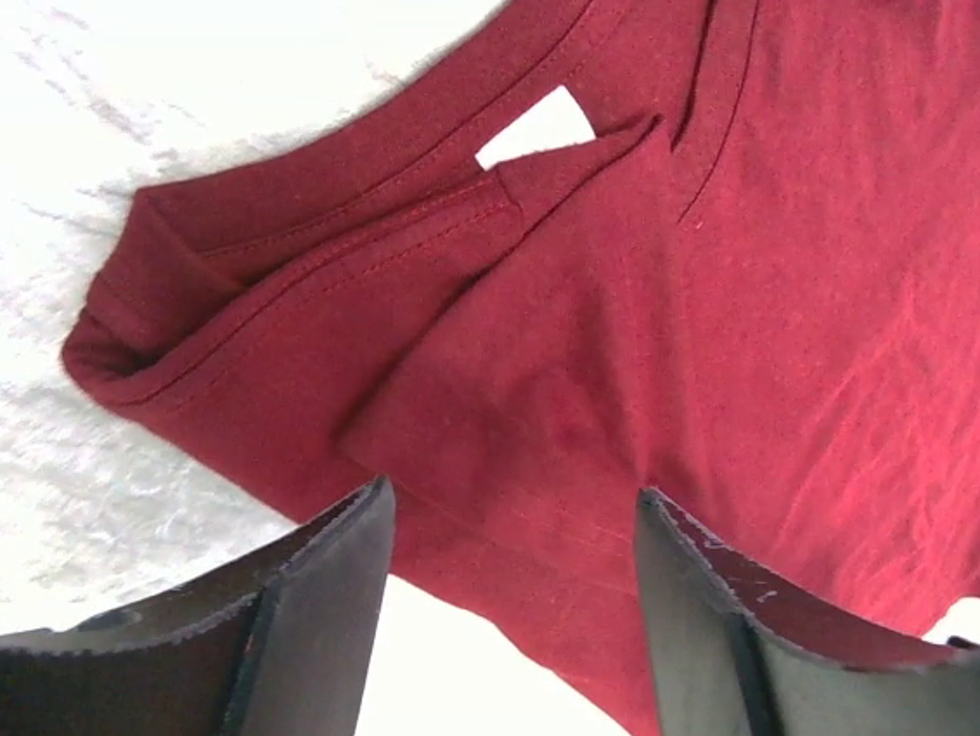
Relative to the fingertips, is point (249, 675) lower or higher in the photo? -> Point (249, 675) is lower in the photo.
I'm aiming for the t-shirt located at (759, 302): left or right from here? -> Looks like right.
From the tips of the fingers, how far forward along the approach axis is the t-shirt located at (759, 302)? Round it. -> Close to 12 cm.
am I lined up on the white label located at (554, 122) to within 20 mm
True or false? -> False.
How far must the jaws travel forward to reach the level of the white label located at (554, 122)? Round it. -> About 10 cm, forward only.
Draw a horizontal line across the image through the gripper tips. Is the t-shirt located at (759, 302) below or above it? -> In the image, the t-shirt located at (759, 302) is above the gripper tips.
